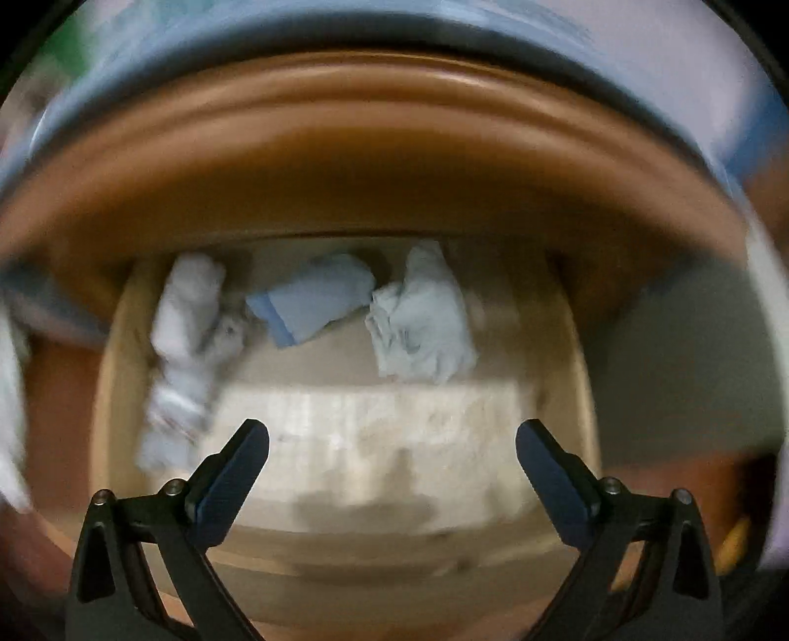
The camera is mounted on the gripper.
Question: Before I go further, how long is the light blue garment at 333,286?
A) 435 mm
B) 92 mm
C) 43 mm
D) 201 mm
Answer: B

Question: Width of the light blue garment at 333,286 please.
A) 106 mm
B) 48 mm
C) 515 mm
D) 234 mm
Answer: B

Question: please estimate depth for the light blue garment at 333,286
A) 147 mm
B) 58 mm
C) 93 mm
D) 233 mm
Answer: D

